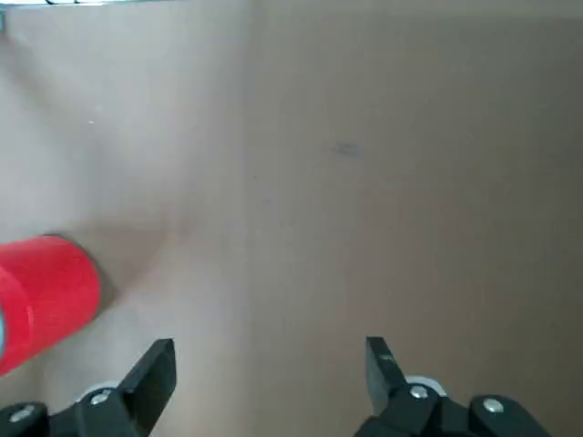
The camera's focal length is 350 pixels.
1. Report the depth difference of the spot at x=554, y=256 with respect to the can at x=42, y=295.
96 mm
2. What is the depth value of the spot at x=383, y=401?
113 mm
3. Tell me the distance between the camera and the spot at x=553, y=266.
610 mm
4. What's the length of the vector from the can at x=42, y=295 to the spot at x=5, y=226?
218 mm
5. How distant is the spot at x=300, y=294 from the spot at x=387, y=139?
309 mm
6. How far is the spot at x=300, y=294 from me, looking through this camera?
627 mm
7. Looking at this photo, what's the depth of the spot at x=245, y=41?
594 mm
